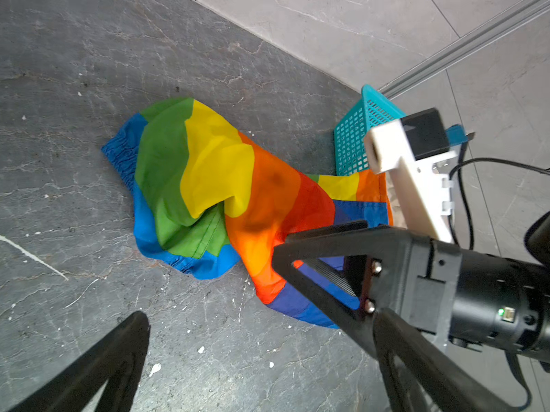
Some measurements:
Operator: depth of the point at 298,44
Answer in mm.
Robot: About 512 mm
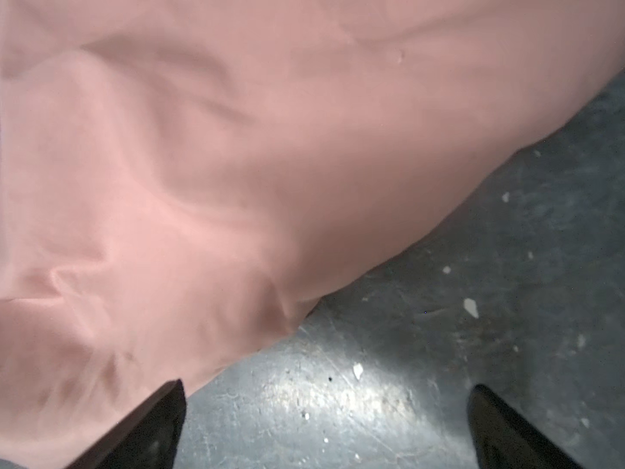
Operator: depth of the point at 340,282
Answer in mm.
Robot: About 120 mm
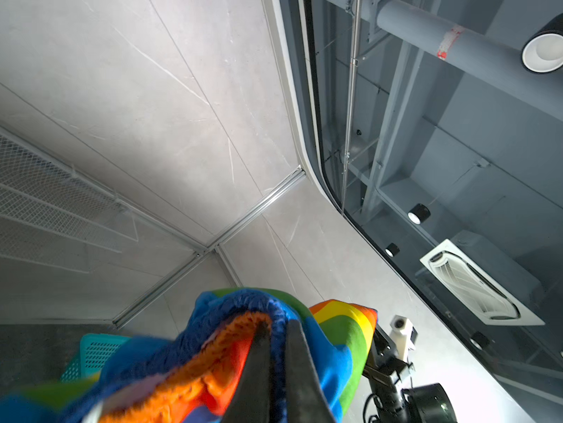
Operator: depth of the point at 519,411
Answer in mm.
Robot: About 676 mm
